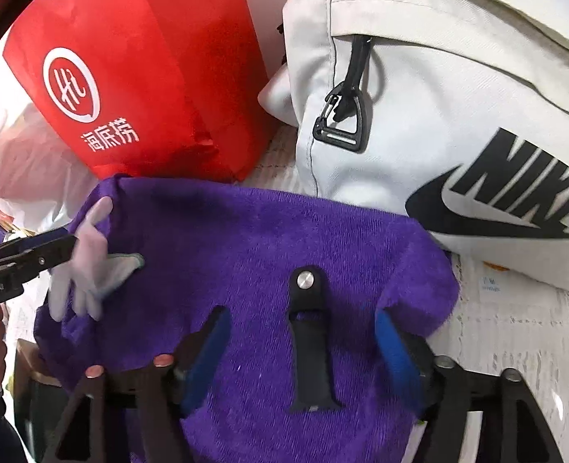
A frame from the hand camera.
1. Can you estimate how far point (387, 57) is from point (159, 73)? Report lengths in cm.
13.0cm or so.
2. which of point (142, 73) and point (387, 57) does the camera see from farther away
It's point (142, 73).
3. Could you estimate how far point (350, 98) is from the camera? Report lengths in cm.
It's 11.9cm away.
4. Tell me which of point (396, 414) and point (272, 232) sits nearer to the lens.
Point (396, 414), I think.
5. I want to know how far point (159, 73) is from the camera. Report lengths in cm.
12.0cm.
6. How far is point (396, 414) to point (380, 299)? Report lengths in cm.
I get 6.7cm.
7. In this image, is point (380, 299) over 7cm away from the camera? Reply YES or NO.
YES
